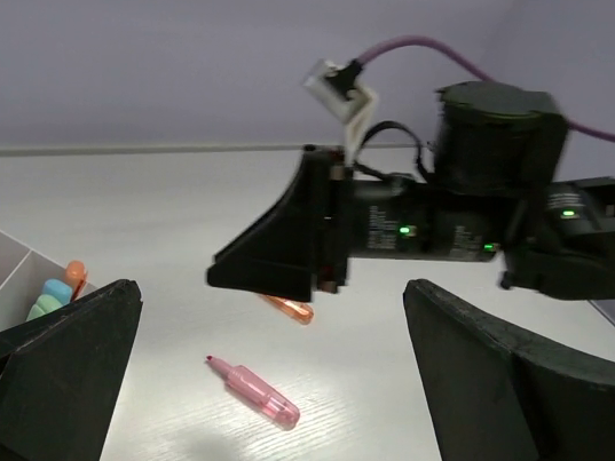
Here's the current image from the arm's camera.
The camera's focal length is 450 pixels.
[INFO] camera range to the point at (69, 208) (cm): 57.7
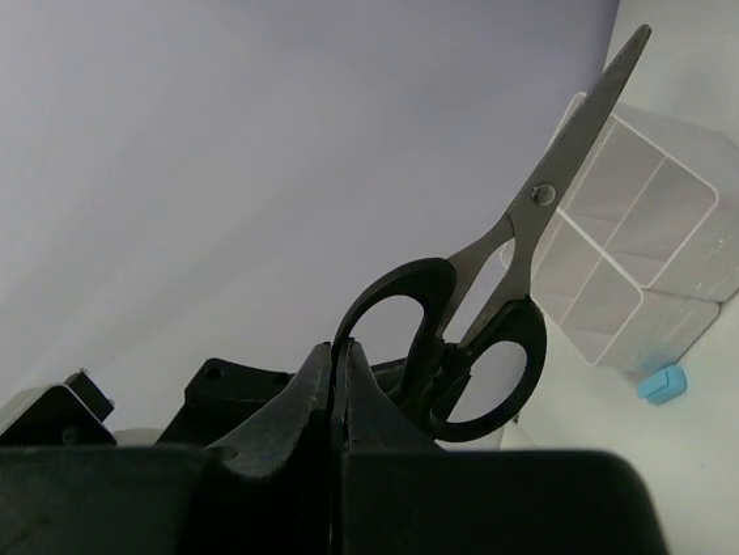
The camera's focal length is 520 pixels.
[INFO] camera range to the point at (41, 375) (cm): 70.2
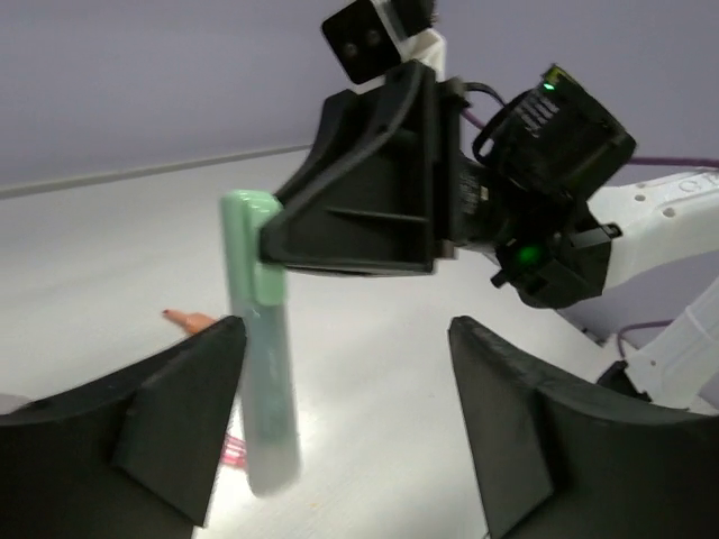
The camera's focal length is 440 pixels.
[INFO] camera range to the point at (133, 437) (cm): 8.0
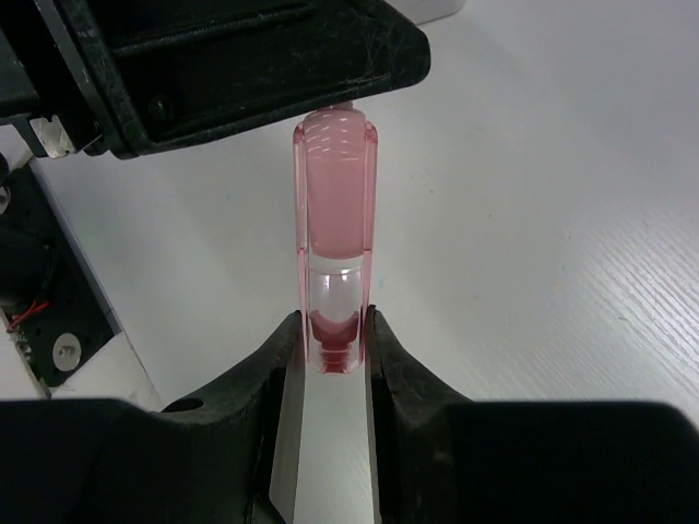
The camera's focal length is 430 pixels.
[INFO] camera range to the point at (575, 78) (cm): 25.0
